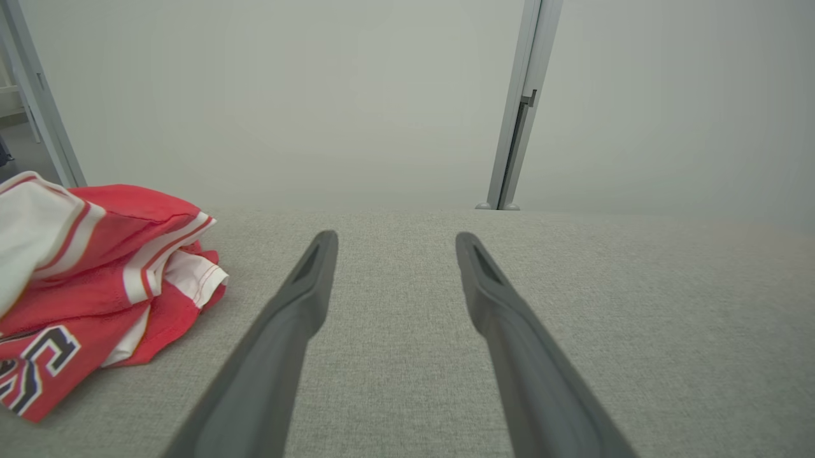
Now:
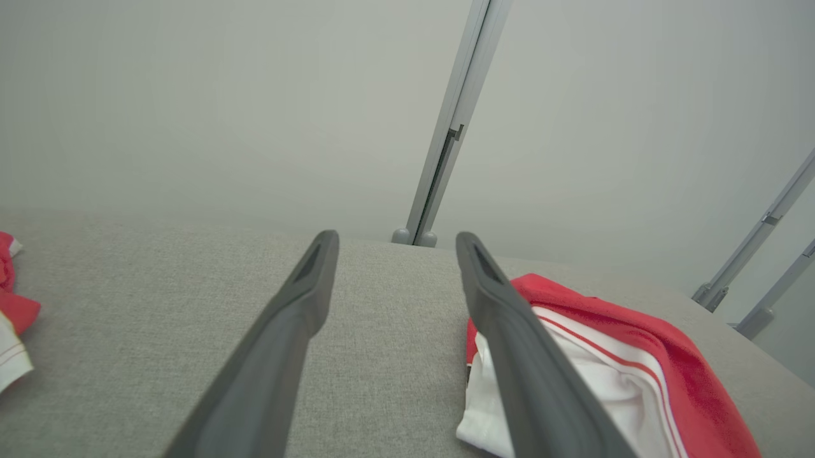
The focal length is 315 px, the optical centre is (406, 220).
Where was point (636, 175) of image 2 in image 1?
[743, 115]
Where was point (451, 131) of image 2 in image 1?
[523, 98]
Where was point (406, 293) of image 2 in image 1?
[500, 241]
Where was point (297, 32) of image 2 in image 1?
[371, 32]
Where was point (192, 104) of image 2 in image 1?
[293, 112]
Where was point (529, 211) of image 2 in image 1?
[618, 169]
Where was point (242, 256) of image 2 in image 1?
[357, 222]
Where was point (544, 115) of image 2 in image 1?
[624, 64]
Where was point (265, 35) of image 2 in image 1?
[345, 41]
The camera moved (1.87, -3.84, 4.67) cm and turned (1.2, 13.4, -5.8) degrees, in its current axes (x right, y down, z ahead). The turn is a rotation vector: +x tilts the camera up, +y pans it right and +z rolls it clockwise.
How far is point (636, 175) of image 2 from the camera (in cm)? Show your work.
In image 1: (743, 115)
Lens distortion: too large to triangulate
Estimated depth ≈ 78.3 cm
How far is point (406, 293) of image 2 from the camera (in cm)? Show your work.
In image 1: (500, 241)
Lens distortion: small
Corrected for the turn = (500, 241) rotated by (-1.2, -13.4, 5.8) degrees = (421, 252)
Parallax in y = 252 − 293 = -41 px
Pixels from centre = 252 − 220 = 32 px
Depth = (focal length × move down − pixels from centre × move ahead) / parallax = (315 × (-3.84) − 32 × 4.67) / (-41) = (-1209.6 − 149.44) / (-41) = -1359.04 / (-41) = 33.1 cm
